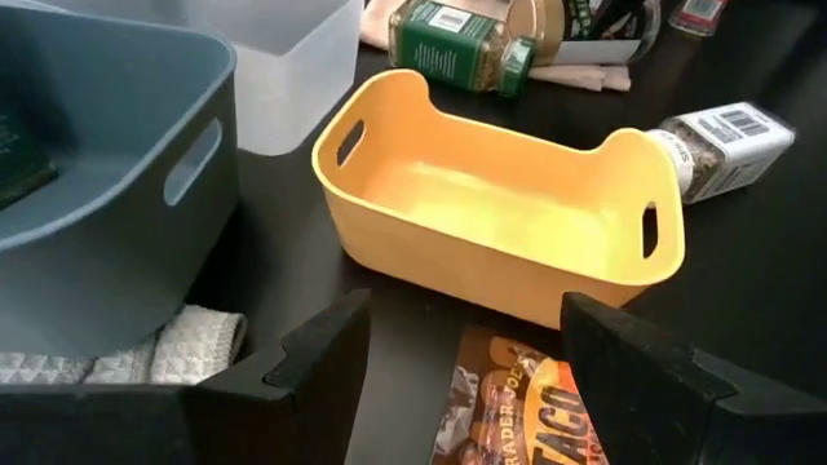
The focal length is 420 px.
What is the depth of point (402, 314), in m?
0.20
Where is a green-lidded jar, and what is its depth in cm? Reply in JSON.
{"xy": [449, 43], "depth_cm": 30.0}
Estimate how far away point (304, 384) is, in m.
0.06
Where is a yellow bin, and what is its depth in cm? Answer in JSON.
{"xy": [489, 213], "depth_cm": 24.2}
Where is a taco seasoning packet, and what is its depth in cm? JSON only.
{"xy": [514, 421], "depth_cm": 16.5}
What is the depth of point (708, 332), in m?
0.21
